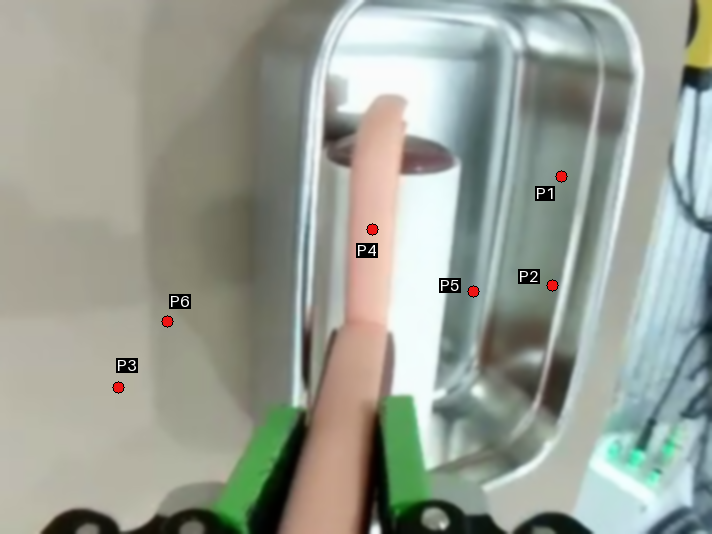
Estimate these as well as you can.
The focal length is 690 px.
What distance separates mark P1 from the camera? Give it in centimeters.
25.3 centimetres
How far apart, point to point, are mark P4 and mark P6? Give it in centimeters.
8.9 centimetres
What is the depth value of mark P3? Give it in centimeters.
22.1 centimetres
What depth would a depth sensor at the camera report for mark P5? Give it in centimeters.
29.0 centimetres
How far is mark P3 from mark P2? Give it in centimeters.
16.8 centimetres
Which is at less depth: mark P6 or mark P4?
Mark P4
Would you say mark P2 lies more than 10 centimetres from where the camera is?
Yep
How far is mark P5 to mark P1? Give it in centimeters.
6.5 centimetres
